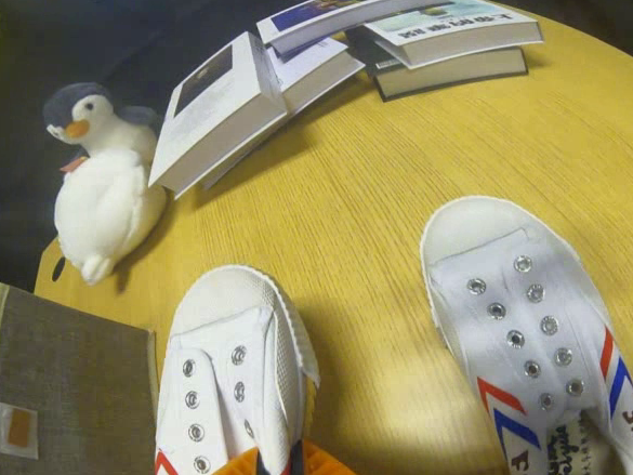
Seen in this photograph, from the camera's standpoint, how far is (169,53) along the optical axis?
21.67 inches

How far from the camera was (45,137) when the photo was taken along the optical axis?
0.572 m

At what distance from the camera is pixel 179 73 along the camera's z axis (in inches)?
23.18

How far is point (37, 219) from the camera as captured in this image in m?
0.694

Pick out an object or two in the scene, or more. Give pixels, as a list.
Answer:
- storage box (53, 427)
- wooden counter (399, 179)
- white canvas sneaker (229, 373)

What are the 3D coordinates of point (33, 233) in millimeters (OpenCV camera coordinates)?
(-722, -61, 711)

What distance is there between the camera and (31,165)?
59.7cm

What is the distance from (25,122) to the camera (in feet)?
1.717

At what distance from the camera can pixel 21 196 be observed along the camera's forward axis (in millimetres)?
633

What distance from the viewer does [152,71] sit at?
0.567 m

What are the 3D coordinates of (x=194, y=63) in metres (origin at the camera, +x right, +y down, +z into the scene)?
(-0.215, -0.402, 0.583)
